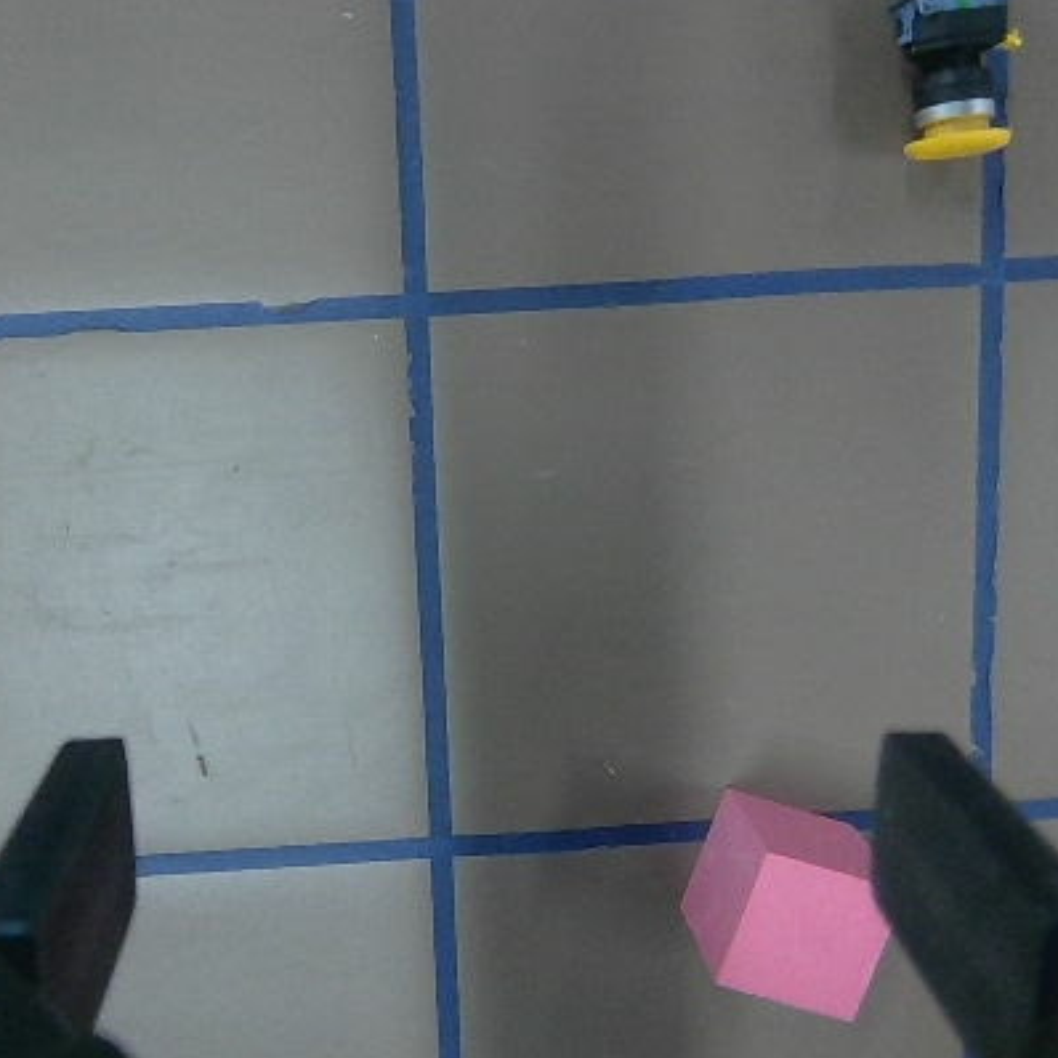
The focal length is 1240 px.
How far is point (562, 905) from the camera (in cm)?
55.1
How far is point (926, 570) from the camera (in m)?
0.53
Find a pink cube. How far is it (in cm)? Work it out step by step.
Location: (777, 902)
Edges: (762, 995), (817, 814)
Span in pixels = √((817 - 762)² + (995 - 814)²) = 189 px
Real span ≈ 7.9 cm
Depth = focal length × real span / span in pixels = 1240 × 7.9 / 189 = 51.8 cm
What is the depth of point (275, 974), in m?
0.55
